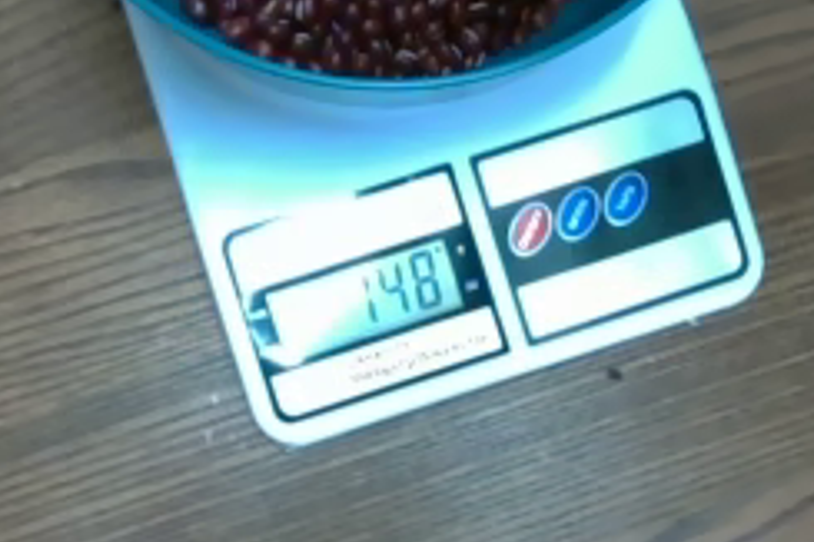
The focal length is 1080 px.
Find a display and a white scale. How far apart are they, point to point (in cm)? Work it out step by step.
Display: at (373, 297), depth ≈ 30.3 cm
White scale: at (456, 234), depth ≈ 30.3 cm
Difference across the image ≈ 2.9 cm
Depth difference = 30.3 − 30.3 = 0.0 cm
Total distance = √(difference across the image² + depth difference²) = √(2.9² + 0.0²) = 2.9 cm
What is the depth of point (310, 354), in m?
0.302
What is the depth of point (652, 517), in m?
0.316
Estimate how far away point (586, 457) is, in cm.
31.7
